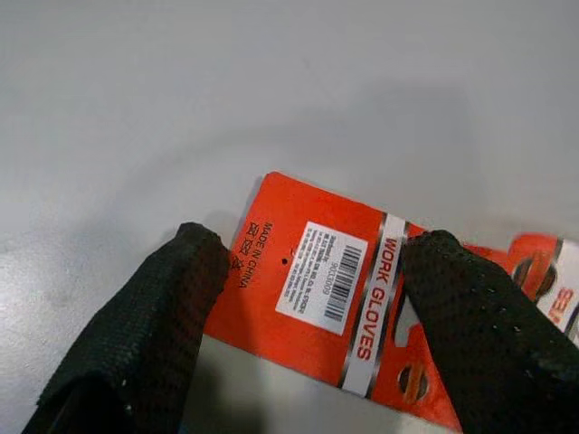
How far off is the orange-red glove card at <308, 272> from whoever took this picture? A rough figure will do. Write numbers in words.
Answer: one hundred three millimetres
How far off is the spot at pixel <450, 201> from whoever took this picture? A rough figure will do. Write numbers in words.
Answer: one hundred seventeen millimetres
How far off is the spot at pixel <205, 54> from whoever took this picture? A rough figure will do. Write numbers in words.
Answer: one hundred twenty-seven millimetres
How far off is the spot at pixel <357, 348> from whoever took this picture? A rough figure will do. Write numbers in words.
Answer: ninety-six millimetres
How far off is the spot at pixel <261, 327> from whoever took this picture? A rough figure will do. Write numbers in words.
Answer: ninety-seven millimetres
